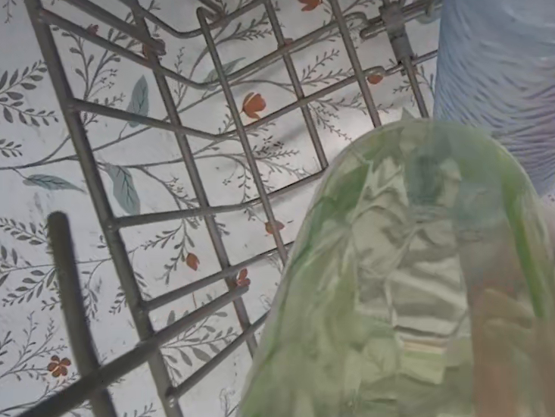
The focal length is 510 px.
Query: Along the viewing direction, how far away is point column 285, row 325? (in millimeters) Number only.
Result: 93
Query: Can you tell me which is farther away, point column 44, row 227 or point column 480, row 75?
Result: point column 44, row 227
Query: Looking at this photo, is point column 149, row 167 or point column 398, row 56 farther from where the picture was taken?
Result: point column 149, row 167
Query: Under 900 millimetres from the camera, point column 118, row 79? True or false?
Result: True.
